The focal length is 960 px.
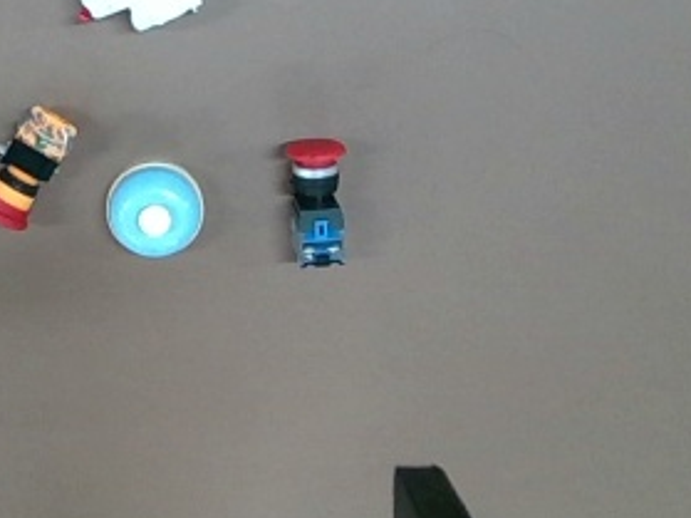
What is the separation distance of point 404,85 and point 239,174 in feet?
0.41

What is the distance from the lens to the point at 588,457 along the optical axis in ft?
2.42

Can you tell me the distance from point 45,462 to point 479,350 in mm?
311

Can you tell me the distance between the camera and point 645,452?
0.74m

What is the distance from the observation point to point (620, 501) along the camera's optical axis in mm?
753

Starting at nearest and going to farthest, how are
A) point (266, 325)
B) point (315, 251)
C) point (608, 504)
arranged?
point (315, 251) → point (266, 325) → point (608, 504)

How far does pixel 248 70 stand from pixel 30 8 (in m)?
0.15

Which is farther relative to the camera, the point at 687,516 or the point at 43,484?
the point at 687,516

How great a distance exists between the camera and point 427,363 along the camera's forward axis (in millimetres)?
696

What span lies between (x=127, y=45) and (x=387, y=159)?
0.616 ft

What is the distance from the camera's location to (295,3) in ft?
2.00

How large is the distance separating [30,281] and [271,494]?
0.23m

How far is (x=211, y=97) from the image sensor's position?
0.62m

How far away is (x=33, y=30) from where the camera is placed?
582 mm

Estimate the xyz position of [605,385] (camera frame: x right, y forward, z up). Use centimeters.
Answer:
(17.7, 72.5, -8.5)

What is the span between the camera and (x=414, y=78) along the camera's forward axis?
63.7cm

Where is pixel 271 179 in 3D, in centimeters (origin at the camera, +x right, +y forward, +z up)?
(-5.0, 63.9, 5.3)

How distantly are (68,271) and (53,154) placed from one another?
0.295ft

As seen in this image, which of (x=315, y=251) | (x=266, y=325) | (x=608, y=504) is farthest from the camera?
(x=608, y=504)

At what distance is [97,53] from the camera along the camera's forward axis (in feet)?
1.95

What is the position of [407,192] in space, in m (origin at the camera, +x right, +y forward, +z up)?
(0.040, 0.658, 0.046)

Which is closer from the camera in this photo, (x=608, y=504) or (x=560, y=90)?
(x=560, y=90)
